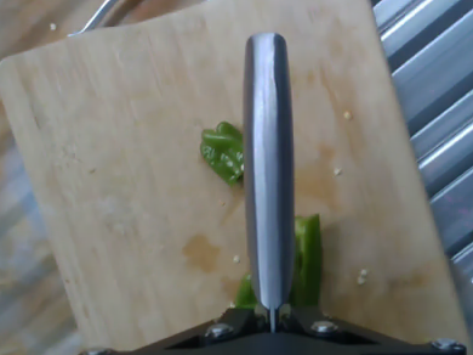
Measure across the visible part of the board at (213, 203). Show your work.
Actual size ~ 23.2 cm
Opposite edges: (54, 251), (409, 145)
Size in the image = sqrt((409 - 54)**2 + (251 - 145)**2) = 370 px
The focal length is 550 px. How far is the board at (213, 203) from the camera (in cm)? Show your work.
Distance from the camera = focal length * actual size / size in the image = 550 * 23.2 / 370 = 34.5 cm
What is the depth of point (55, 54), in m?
0.341
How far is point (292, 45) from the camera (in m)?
0.333
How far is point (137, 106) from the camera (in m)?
0.340
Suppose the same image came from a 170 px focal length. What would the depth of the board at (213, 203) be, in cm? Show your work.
Distance from the camera = focal length * actual size / size in the image = 170 * 23.2 / 370 = 10.7 cm
